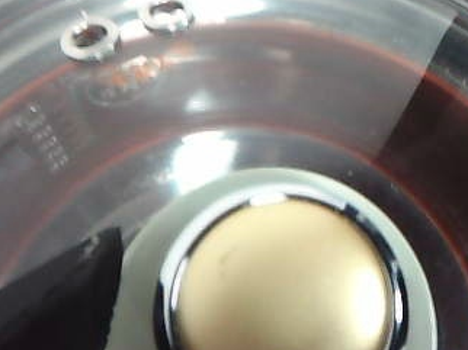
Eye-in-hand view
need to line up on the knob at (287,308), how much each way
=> Left 0.4 cm / down 0.2 cm.
